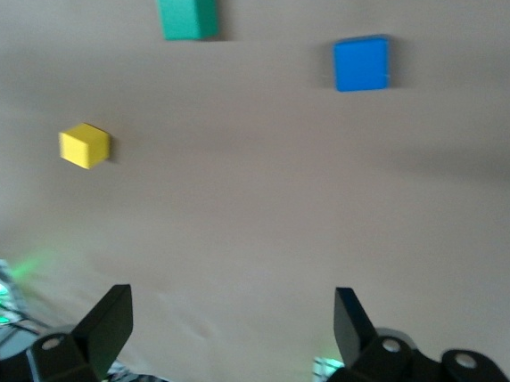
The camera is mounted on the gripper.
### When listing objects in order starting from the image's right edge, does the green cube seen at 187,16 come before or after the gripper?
After.

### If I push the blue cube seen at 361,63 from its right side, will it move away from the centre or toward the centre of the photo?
Toward the centre.

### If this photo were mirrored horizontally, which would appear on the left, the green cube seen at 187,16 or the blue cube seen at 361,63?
The blue cube.

